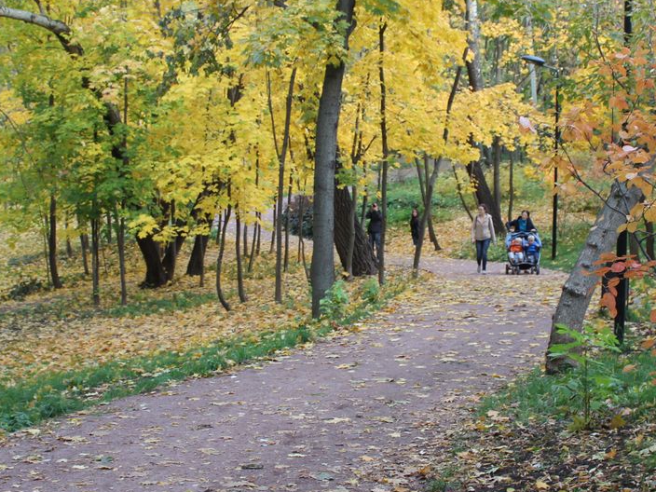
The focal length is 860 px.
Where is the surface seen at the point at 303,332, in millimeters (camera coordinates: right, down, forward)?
(-338, 1188, 11948)

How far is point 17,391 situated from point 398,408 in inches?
202

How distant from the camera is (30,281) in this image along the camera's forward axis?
1038 inches

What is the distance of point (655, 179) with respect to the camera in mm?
4203

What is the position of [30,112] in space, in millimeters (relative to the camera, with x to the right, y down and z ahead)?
(-6710, -3021, 19553)

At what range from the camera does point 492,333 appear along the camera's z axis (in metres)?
11.8

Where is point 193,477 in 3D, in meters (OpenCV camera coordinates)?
(-1.00, 1.71, 6.44)

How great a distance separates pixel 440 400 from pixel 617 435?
8.43 ft

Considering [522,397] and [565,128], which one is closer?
[565,128]

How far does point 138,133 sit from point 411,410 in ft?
39.6

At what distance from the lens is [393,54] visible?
17.3 m

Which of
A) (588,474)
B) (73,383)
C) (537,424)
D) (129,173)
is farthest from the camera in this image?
(129,173)

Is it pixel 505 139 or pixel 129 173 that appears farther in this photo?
pixel 505 139

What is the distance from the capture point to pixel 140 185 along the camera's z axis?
18.2 metres

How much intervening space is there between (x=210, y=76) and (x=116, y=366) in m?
6.89

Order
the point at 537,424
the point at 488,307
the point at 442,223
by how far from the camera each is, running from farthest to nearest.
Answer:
the point at 442,223 > the point at 488,307 > the point at 537,424

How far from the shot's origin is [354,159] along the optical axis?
68.2 ft

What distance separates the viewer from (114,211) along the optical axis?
19.4 metres

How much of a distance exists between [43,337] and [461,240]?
17.6m

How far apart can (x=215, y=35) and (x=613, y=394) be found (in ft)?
28.7

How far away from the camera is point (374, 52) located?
17369 mm

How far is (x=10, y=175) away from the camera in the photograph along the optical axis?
810 inches
